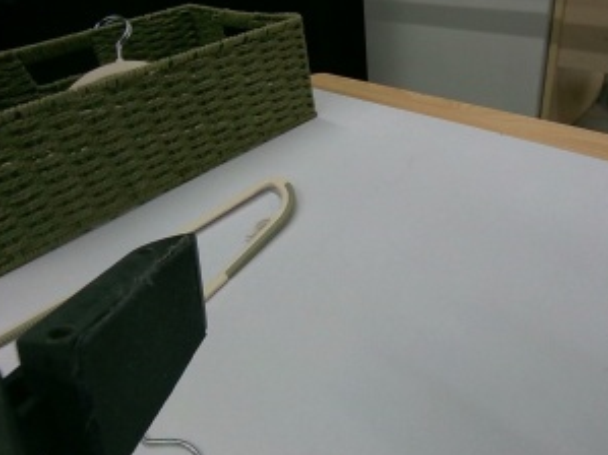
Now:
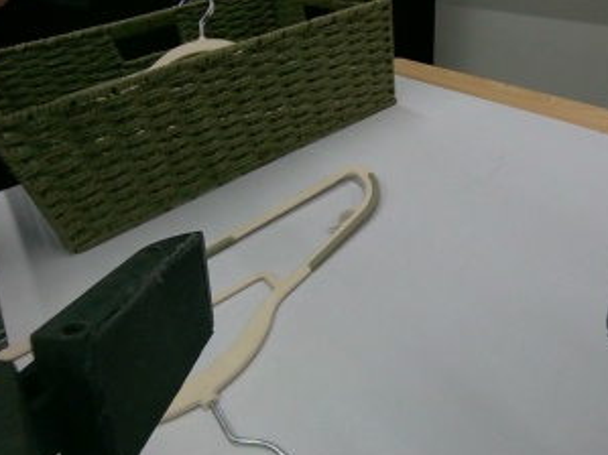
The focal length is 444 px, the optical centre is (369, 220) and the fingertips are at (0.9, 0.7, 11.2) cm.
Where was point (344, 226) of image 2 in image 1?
[260, 234]
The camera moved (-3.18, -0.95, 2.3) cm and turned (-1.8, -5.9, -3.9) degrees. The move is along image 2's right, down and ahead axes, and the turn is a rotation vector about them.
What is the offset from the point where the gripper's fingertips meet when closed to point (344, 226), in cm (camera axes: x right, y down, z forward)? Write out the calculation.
Same point in image 1: (260, 234)
Lens distortion: small
With the camera's turn undone = (260, 234) rotated by (1.8, 5.9, 3.9) degrees = (307, 214)
Disparity in x = 307 − 344 = -37 px
Pixels from centre = 307 − 369 = -62 px
Depth = (focal length × move right − pixels from centre × move ahead) / disparity = (444 × (-3.18) − (-62) × 2.3) / (-37) = (-1411.92 − (-142.6)) / (-37) = -1269.32 / (-37) = 34.3 cm
Right of the camera = (x − centre x) × depth / focal length = (344 − 369) × 34.3 / 444 = -1.9 cm
Down from the camera = (y − centre y) × depth / focal length = (226 − 220) × 34.3 / 444 = 0.5 cm
Offset = (right, down, depth) − fingertips = (-1.9, 0.5, 34.3) − (0.9, 0.7, 11.2) = (-2.8, -0.2, 23.1) cm
Between the fingers? no
